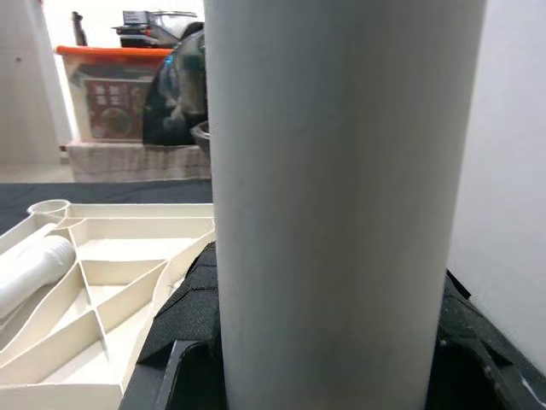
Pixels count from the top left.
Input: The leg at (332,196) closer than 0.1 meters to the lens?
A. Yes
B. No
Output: A
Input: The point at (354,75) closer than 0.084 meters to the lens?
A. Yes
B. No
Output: A
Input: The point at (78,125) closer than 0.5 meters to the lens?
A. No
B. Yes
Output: A
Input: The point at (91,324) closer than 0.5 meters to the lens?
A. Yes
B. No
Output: A
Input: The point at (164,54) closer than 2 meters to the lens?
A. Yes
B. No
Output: A
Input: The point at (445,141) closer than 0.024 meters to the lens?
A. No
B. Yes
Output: A
